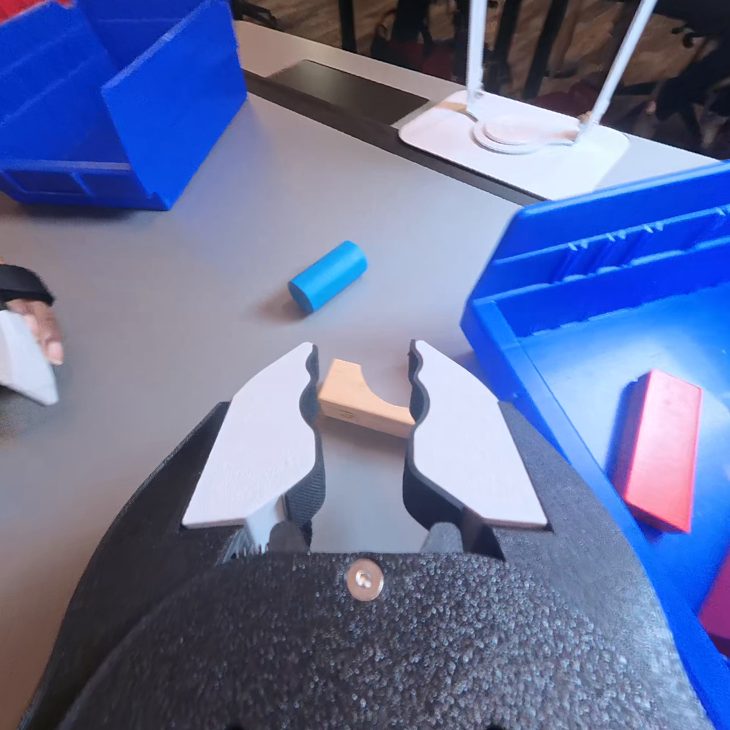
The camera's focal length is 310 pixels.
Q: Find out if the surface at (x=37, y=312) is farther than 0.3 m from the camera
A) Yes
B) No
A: B) No
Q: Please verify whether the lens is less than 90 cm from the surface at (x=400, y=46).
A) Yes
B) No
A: B) No
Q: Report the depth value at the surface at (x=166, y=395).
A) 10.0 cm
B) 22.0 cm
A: B) 22.0 cm
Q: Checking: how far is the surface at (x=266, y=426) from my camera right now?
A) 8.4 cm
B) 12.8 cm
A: A) 8.4 cm
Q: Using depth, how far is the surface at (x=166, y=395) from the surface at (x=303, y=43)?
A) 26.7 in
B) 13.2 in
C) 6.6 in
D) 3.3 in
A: A) 26.7 in
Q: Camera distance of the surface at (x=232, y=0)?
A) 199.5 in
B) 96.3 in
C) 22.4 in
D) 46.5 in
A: B) 96.3 in
